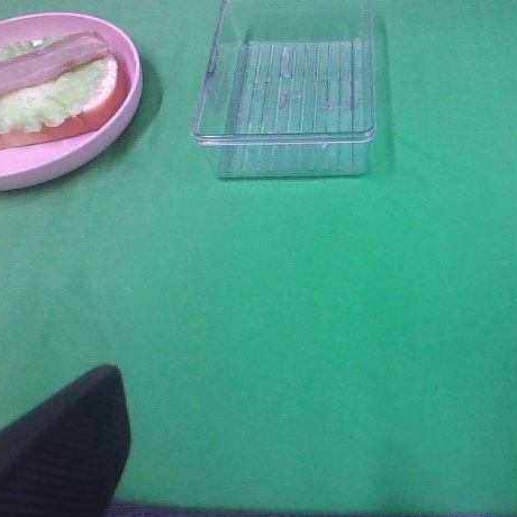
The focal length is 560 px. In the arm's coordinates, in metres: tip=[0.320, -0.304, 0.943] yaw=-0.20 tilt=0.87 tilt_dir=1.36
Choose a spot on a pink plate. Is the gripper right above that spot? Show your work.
Pink plate: pixel (28, 165)
Spot straight below the gripper: (321, 496)
Offset right in the picture ≈ -0.232 m
Offset up in the picture ≈ 0.249 m
Picture right, in the arm's axes = (cos(yaw), sin(yaw)) = (cos(-0.20), sin(-0.20)) = (0.980, -0.199)
Picture up, in the arm's axes = (-sin(yaw), cos(yaw)) = (0.199, 0.980)
Move = offset right · picture right + offset up · picture up = -0.232 · (0.980, -0.199) + 0.249 · (0.199, 0.980) = (-0.178, 0.290) m
Goal = tip + move = (0.320, -0.304) + (-0.178, 0.290) = (0.142, -0.014) m
Length of the move = √((-0.178)² + 0.290²) = 0.340 m
Lined up (within 0.02 m)? 0.340 ≥ 0.02, so no
